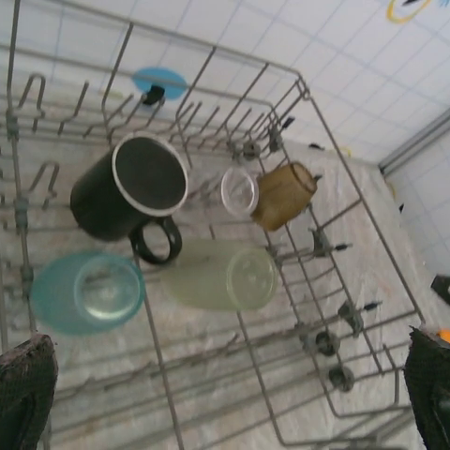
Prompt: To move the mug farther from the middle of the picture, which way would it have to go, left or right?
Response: left

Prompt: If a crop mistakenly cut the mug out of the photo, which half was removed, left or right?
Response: left

